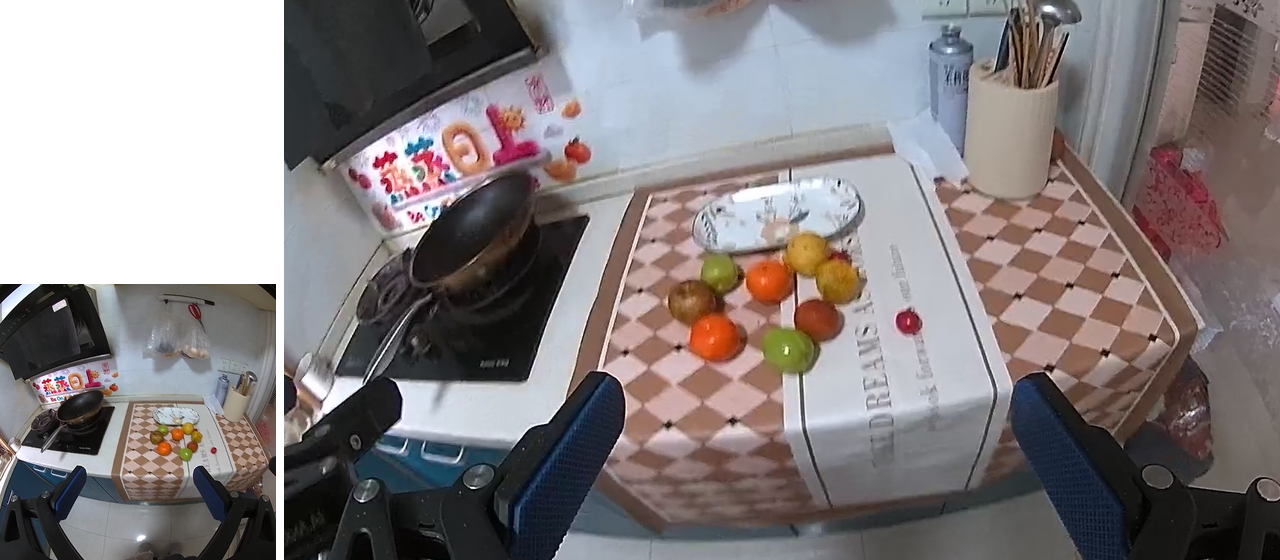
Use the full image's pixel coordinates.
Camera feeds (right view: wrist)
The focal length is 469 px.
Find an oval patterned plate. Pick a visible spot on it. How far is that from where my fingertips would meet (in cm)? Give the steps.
Where the fingertips would meet: pixel (820, 370), depth ~ 12.9 cm
Oval patterned plate: pixel (820, 209), depth ~ 78.4 cm
Forward = object depth - fingertip depth = 78.4 - 12.9 = 65.5 cm
Right of the fingertips ~ 0.6 cm
Down from the fingertips ~ -9.1 cm
Straight-line distance = sqrt(forward**2 + right**2 + down**2) = sqrt(65.5**2 + 0.6**2 + (-9.1)**2) = 66.1 cm
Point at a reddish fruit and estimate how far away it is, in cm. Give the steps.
Location: (816, 319)
Edges: (799, 305), (838, 334)
Apparent size = sqrt((838 - 799)**2 + (334 - 305)**2) = 49 px
Actual size ~ 6.1 cm
Depth = focal length * actual size / apparent size = 469 * 6.1 / 49 = 58.4 cm
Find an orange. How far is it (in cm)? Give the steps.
Location: (714, 336)
Edges: (694, 319), (733, 357)
Apparent size = sqrt((733 - 694)**2 + (357 - 319)**2) = 54 px
Actual size ~ 6.9 cm
Depth = focal length * actual size / apparent size = 469 * 6.9 / 54 = 59.9 cm
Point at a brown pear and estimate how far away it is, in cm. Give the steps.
Location: (690, 301)
Edges: (670, 313), (712, 288)
Apparent size = sqrt((712 - 670)**2 + (313 - 288)**2) = 49 px
Actual size ~ 6.7 cm
Depth = focal length * actual size / apparent size = 469 * 6.7 / 49 = 64.1 cm
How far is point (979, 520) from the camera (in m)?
1.026
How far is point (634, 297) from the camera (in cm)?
69.9
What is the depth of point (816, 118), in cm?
88.4
